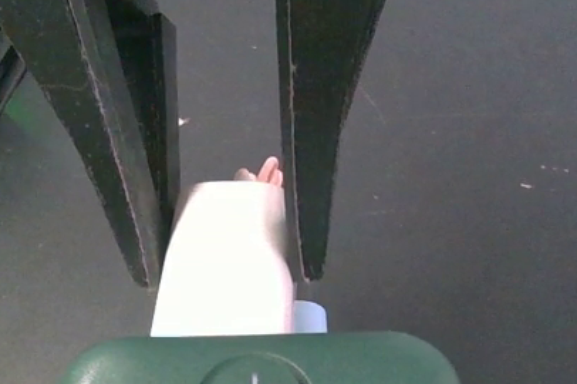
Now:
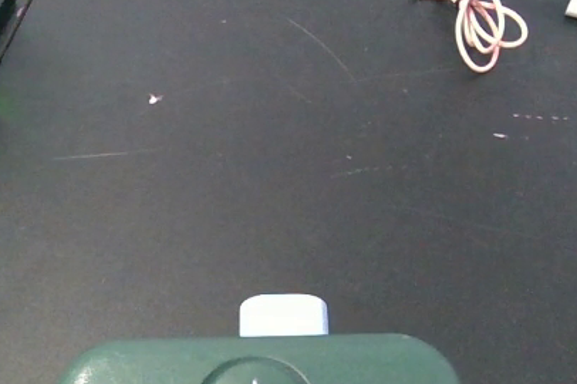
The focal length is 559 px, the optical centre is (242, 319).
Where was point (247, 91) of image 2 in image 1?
[275, 121]
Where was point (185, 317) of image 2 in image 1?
hidden
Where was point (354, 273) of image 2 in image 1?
[375, 318]
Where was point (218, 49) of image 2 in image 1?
[246, 75]
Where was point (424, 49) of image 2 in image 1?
[453, 91]
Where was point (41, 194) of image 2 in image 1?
[61, 211]
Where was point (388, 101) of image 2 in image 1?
[415, 142]
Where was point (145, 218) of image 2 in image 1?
hidden
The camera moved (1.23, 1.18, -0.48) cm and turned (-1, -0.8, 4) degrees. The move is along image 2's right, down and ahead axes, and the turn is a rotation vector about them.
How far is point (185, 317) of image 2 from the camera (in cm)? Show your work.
Same point in image 1: hidden, so can't triangulate
Depth by eye ≈ 25.4 cm
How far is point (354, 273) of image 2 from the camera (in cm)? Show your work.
Same point in image 1: (375, 318)
Lens distortion: small
With the camera's turn undone = (375, 318) rotated by (1, 0.8, -4) degrees = (383, 299)
Parallax in x = 383 − 354 = 29 px
Pixels from centre = 383 − 242 = 141 px
Depth = (focal length × move right − pixels from centre × move ahead) / parallax = (559 × 1.23 − 141 × (-0.48)) / 29 = (687.57 − (-67.68)) / 29 = 755.25 / 29 = 26.0 cm
